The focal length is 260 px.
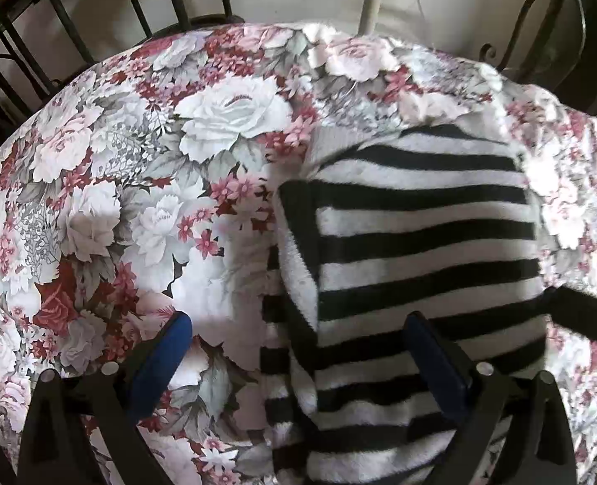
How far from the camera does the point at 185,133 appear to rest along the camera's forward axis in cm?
18.5

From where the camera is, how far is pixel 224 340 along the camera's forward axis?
0.149 meters

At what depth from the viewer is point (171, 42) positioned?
0.192 metres

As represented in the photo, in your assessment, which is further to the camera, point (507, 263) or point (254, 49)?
point (254, 49)

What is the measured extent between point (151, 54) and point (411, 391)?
14.23 inches

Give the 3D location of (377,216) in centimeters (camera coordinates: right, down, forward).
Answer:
(4.4, -1.4, 13.9)

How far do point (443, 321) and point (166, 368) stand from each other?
0.134 metres

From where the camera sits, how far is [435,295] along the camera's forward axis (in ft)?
0.407

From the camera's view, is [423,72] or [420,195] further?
[423,72]

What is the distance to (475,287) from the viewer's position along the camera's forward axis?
0.382ft

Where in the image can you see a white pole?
[369,5]

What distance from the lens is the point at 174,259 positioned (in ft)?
0.523

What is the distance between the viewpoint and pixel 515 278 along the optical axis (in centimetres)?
10.8

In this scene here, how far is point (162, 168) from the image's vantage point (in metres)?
0.178

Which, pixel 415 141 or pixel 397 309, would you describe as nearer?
pixel 397 309

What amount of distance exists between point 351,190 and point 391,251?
0.040 meters

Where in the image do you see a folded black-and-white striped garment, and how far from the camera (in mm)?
(418, 235), 138 mm

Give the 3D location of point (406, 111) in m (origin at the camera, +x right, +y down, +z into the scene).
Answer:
(0.091, -0.111, 0.184)

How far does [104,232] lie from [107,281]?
3.8 centimetres
